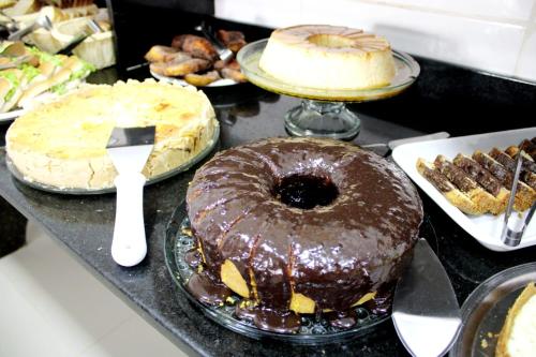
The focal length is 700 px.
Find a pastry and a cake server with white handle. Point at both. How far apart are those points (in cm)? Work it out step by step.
Pastry: pixel (92, 122), depth: about 102.6 cm
Cake server with white handle: pixel (130, 192), depth: about 87.3 cm
Difference in the image plane: about 13.2 cm
Depth difference = 102.6 - 87.3 = 15.3 cm
Straight-line distance = sqrt(difference in the image plane^2 + depth difference^2) = sqrt(13.2^2 + 15.3^2) = 20.2 cm
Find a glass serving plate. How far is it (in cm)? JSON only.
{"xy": [226, 312], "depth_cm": 75.4}
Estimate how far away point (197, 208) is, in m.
0.788
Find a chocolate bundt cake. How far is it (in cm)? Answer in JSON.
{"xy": [300, 228], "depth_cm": 74.1}
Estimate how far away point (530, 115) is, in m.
1.056
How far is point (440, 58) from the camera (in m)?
1.134
